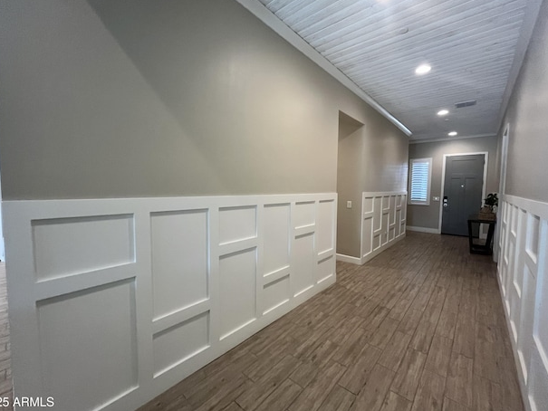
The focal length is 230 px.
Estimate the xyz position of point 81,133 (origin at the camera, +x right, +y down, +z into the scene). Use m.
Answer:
(-0.92, -0.34, 1.08)

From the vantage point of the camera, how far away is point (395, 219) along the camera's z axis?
5417 millimetres

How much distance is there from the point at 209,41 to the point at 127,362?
6.80 feet

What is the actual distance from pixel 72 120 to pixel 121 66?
38cm

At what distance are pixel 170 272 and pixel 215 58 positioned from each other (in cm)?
148

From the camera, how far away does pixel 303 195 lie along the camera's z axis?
2495 mm

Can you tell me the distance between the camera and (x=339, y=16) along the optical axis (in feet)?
6.54

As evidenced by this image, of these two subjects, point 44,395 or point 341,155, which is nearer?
point 44,395

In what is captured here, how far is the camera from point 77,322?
1113 mm

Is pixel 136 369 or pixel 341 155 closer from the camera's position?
pixel 136 369

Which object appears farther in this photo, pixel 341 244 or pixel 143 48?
pixel 341 244

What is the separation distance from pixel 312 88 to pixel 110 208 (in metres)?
2.26

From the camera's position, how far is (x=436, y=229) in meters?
6.83

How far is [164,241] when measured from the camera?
1.40 meters

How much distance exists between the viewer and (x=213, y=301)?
1.68m

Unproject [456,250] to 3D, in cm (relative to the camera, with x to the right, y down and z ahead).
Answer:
(396, 97, 503)

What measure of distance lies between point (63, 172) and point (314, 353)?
2.02 meters

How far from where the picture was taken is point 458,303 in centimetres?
268

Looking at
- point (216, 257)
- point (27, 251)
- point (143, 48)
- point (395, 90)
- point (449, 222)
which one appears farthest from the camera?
point (449, 222)

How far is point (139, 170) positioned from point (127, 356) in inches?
41.6

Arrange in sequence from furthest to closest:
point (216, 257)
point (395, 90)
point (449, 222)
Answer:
point (449, 222)
point (395, 90)
point (216, 257)

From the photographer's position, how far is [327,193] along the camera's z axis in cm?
288

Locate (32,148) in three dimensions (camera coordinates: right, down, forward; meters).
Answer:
(-1.04, -0.24, 0.96)
